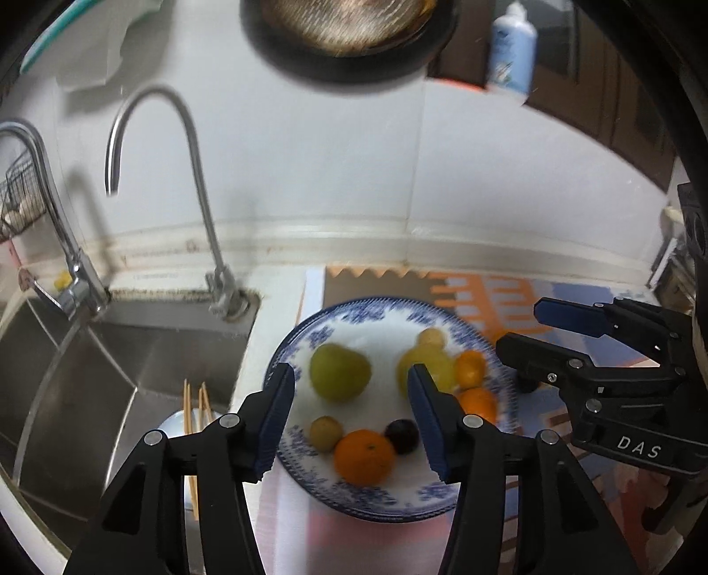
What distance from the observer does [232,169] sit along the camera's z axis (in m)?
0.286

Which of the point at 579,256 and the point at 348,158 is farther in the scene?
the point at 579,256

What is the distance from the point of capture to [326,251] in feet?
1.163

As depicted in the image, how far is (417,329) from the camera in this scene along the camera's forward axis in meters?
0.270

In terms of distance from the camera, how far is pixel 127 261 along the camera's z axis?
34.8 centimetres

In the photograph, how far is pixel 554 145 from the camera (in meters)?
0.247

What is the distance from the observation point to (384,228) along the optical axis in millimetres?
347

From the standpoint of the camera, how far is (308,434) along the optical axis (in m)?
0.186

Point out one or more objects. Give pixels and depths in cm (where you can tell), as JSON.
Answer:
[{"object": "blue-and-white plate", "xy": [354, 316], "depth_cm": 27.8}, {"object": "green fruit", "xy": [338, 371], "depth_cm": 19.1}, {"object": "bottle", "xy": [513, 48]}, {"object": "yellow fruit", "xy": [442, 366], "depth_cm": 19.4}, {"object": "steel sink", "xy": [89, 367]}, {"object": "bowl", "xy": [194, 411], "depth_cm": 33.2}]

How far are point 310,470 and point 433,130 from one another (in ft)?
1.152

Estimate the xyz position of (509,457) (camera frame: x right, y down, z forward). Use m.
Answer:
(0.048, 0.047, 0.062)

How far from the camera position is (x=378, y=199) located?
322 mm

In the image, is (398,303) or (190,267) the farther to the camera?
(190,267)

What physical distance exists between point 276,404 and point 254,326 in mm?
202

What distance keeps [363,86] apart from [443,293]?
0.262 meters

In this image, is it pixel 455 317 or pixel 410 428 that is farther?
pixel 455 317

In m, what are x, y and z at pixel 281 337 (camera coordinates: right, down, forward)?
(-0.071, 0.038, 0.270)

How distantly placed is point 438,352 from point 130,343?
1.350ft
